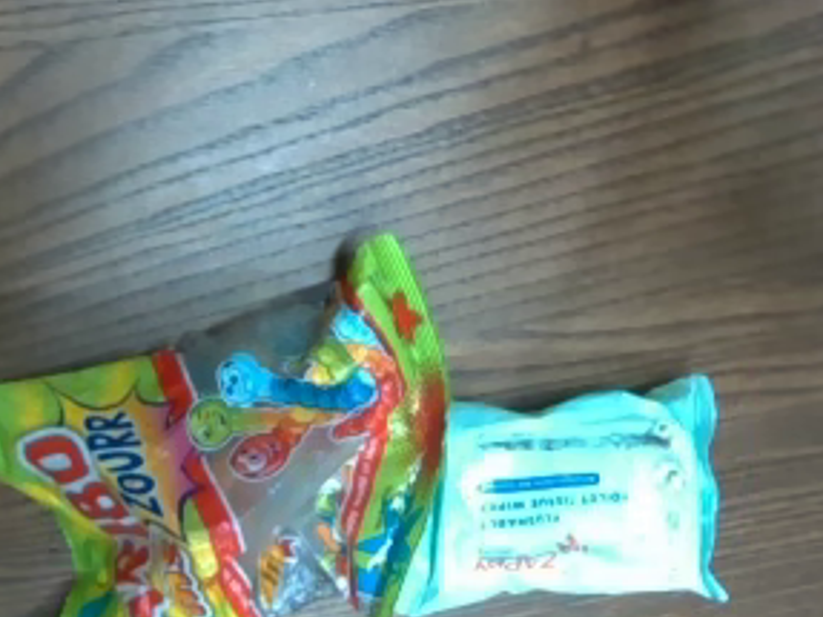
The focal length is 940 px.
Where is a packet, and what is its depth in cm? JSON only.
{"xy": [577, 497], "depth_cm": 33.3}
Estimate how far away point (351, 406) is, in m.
0.306
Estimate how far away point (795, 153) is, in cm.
36.7
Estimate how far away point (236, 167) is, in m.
0.326
